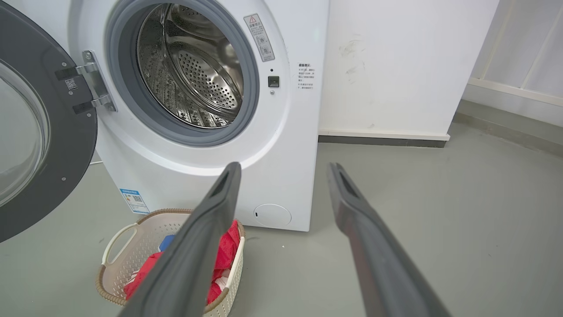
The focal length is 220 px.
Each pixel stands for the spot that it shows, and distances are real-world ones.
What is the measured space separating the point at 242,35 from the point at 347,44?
0.641 m

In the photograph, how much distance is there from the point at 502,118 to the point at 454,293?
124.9 cm

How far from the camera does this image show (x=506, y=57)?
1.161m

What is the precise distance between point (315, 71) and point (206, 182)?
40.3cm

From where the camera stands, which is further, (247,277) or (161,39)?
(161,39)

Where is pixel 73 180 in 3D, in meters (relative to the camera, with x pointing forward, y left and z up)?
(0.480, 0.470, -0.057)

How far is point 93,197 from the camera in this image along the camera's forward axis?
0.858 metres

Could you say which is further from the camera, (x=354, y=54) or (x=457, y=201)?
(x=354, y=54)

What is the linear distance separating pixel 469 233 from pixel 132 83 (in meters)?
1.063

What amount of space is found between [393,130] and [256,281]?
0.911m

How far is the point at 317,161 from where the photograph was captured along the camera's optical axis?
3.327ft

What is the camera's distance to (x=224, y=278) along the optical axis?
52.5cm

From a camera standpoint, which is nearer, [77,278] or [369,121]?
[77,278]

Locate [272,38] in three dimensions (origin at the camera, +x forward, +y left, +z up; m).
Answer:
(0.392, 0.014, 0.213)

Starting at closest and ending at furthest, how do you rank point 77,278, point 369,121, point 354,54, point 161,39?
point 77,278
point 161,39
point 354,54
point 369,121

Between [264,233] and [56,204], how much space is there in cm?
52.6

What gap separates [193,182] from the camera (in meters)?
0.609

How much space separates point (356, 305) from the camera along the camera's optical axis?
1.707 ft

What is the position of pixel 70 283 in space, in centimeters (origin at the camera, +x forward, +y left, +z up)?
(56.9, 58.1, -35.6)

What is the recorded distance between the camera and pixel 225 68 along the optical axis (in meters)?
0.804

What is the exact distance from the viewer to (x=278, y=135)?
0.486 meters

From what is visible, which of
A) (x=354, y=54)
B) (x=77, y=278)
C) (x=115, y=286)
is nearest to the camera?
(x=115, y=286)

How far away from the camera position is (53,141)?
16.68 inches
